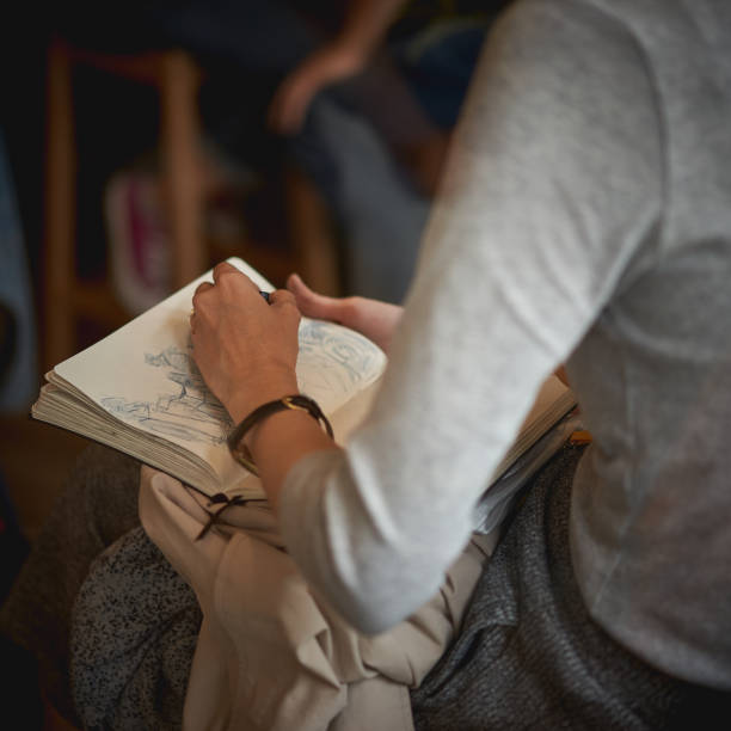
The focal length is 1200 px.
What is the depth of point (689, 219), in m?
0.61
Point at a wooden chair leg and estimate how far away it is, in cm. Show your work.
Location: (59, 209)
Endpoints: (54, 364), (61, 42)
Span in the image = √((61 − 54)² + (364 − 42)²) = 322 px
Physical span ≈ 37.0 cm
Distance from the camera = focal length × physical span ÷ span in the image = 1200 × 37.0 ÷ 322 = 137.9 cm
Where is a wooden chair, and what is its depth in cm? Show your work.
Location: (178, 194)
Endpoints: (47, 139), (336, 292)
Span in the image = √((336 − 47)² + (292 − 139)²) = 327 px
Physical span ≈ 36.6 cm
Distance from the camera = focal length × physical span ÷ span in the image = 1200 × 36.6 ÷ 327 = 134.3 cm
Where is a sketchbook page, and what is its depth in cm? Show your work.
Location: (180, 393)
Endpoints: (63, 379), (381, 369)
Span in the image = √((381 − 63)² + (379 − 369)²) = 318 px
Physical span ≈ 20.9 cm
Distance from the camera = focal length × physical span ÷ span in the image = 1200 × 20.9 ÷ 318 = 78.9 cm
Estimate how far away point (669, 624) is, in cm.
68.2
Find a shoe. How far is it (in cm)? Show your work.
Location: (137, 240)
Endpoints: (130, 172), (143, 311)
Span in the image = √((143 − 130)² + (311 − 172)²) = 140 px
Physical span ≈ 16.4 cm
Distance from the camera = focal length × physical span ÷ span in the image = 1200 × 16.4 ÷ 140 = 140.6 cm
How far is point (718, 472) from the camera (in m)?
0.65
